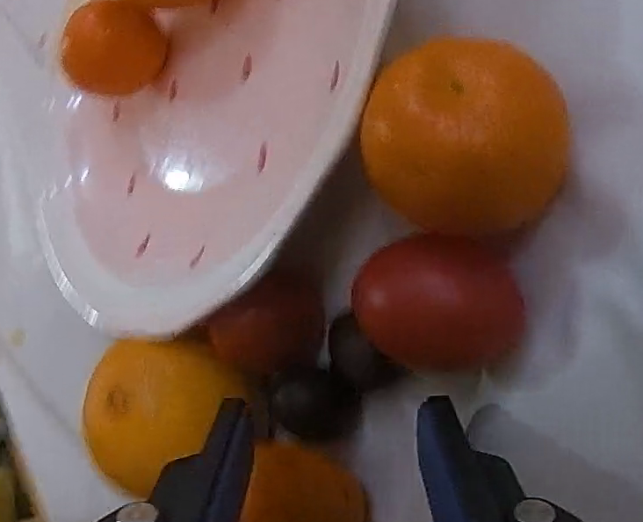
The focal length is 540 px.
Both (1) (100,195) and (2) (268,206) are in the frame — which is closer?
(2) (268,206)

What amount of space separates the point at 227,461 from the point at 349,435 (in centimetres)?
5.4

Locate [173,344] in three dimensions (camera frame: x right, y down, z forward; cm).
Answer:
(-4.4, 2.5, 15.5)

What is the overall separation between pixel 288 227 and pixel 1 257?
0.733 feet

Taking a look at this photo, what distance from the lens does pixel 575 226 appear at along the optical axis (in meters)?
0.10

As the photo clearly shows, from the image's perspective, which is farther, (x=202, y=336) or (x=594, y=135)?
(x=202, y=336)

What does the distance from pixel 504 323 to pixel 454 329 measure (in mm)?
10

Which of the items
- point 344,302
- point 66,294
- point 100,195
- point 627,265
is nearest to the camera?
point 627,265

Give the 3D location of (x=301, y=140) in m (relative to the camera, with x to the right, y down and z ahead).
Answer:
(-0.006, -0.035, 0.153)

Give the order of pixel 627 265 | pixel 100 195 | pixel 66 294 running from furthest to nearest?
1. pixel 100 195
2. pixel 66 294
3. pixel 627 265

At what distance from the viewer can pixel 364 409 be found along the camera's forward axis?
14.2 cm

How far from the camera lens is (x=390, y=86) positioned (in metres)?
0.10

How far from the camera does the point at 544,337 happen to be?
0.345 ft

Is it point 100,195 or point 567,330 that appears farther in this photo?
point 100,195

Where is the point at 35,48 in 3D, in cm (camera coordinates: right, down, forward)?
(-16.7, -12.4, 26.8)

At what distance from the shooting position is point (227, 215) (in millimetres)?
172

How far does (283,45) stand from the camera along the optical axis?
16.2 cm

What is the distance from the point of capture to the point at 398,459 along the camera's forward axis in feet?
0.44

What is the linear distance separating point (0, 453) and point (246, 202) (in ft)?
7.17

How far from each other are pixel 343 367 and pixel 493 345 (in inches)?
1.75

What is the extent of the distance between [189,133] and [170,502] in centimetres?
14.2

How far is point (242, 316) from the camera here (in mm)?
145

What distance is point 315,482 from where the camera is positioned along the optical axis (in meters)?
0.13
